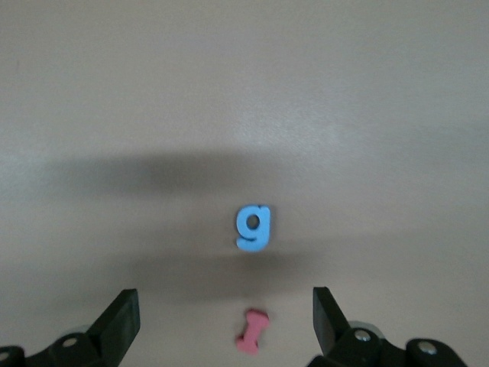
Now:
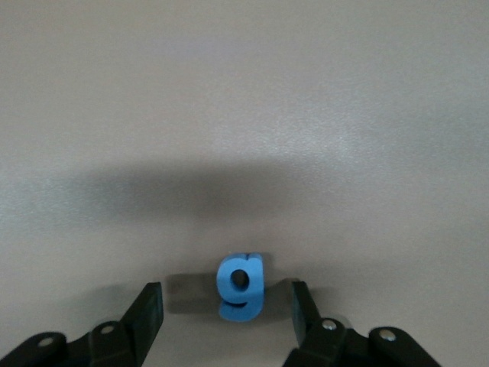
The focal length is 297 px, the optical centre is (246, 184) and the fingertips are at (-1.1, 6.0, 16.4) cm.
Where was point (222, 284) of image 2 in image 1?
[240, 222]
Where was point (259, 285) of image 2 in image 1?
[267, 227]
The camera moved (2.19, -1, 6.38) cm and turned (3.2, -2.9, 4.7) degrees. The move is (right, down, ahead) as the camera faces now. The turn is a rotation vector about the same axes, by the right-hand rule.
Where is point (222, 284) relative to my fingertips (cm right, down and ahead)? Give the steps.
In image 1: (240, 222)
Lens distortion: small
Without the rotation = (240, 222) rotated by (-3.2, 2.9, -4.7) degrees = (259, 239)
Disparity in y = 239 - 284 = -45 px
Pixels from centre = 239 - 184 = 55 px
Depth = (focal length × move down - pixels from centre × move ahead) / disparity = (297 × (-1) - 55 × 6.38) / (-45) = (-297 - 350.9) / (-45) = -647.9 / (-45) = 14.4 cm
Right of the camera = (x - centre x) × depth / focal length = (222 - 246) × 14.4 / 297 = -1.2 cm
Down from the camera = (y - centre y) × depth / focal length = (284 - 184) × 14.4 / 297 = 4.8 cm
Offset = (right, down, depth) - fingertips = (-1.2, 4.8, 14.4) - (-1.1, 6.0, 16.4) = (-0.1, -1.2, -2.0) cm
Would closing now pinch that exact spot? maybe
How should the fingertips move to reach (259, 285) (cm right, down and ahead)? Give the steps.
In image 1: (267, 227)
Lens distortion: small
Without the rotation = (267, 227) rotated by (-3.2, 2.9, -4.7) degrees = (287, 242)
Disparity in y = 242 - 285 = -43 px
Pixels from centre = 242 - 184 = 58 px
Depth = (focal length × move down - pixels from centre × move ahead) / disparity = (297 × (-1) - 58 × 6.38) / (-43) = (-297 - 370.04) / (-43) = -667.04 / (-43) = 15.5 cm
Right of the camera = (x - centre x) × depth / focal length = (259 - 246) × 15.5 / 297 = 0.7 cm
Down from the camera = (y - centre y) × depth / focal length = (285 - 184) × 15.5 / 297 = 5.3 cm
Offset = (right, down, depth) - fingertips = (0.7, 5.3, 15.5) - (-1.1, 6.0, 16.4) = (1.8, -0.7, -0.9) cm
Would closing now pinch that exact spot? yes
